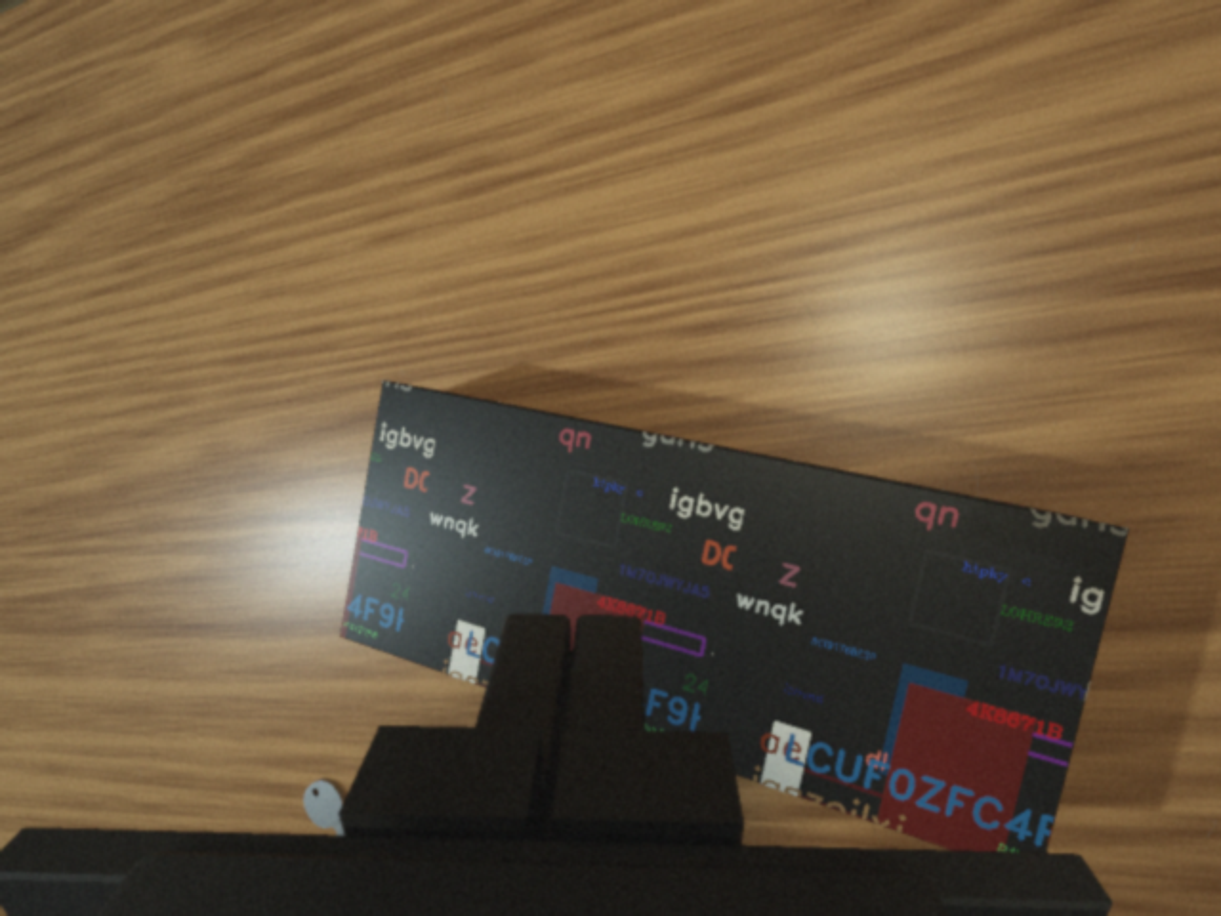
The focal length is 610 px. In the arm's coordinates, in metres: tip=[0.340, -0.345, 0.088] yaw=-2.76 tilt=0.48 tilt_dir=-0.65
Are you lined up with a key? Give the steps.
Key: pixel (325, 804)
Spot straight below the gripper: (663, 562)
Error right in the image ≈ -0.169 m
Error up in the image ≈ -0.131 m
Image right, in the arm's axes = (cos(yaw), sin(yaw)) = (cos(-2.76), sin(-2.76)) = (-0.928, -0.372)
Image up, in the arm's axes = (-sin(yaw), cos(yaw)) = (0.372, -0.928)
Move = error right × image right + error up × image up = -0.169 × (-0.928, -0.372) + (-0.131) × (0.372, -0.928) = (0.108, 0.184) m
Target = tip + move = (0.340, -0.345) + (0.108, 0.184) = (0.448, -0.161) m
Length of the move = √(0.108² + 0.184²) = 0.213 m
Lined up (within 0.02 m)? 0.213 ≥ 0.02, so no
